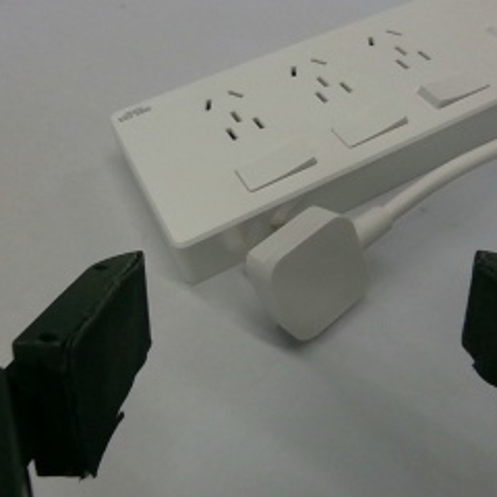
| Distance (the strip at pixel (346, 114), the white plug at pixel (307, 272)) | 8 centimeters. |
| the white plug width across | 4 centimeters. |
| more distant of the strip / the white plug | The strip. |
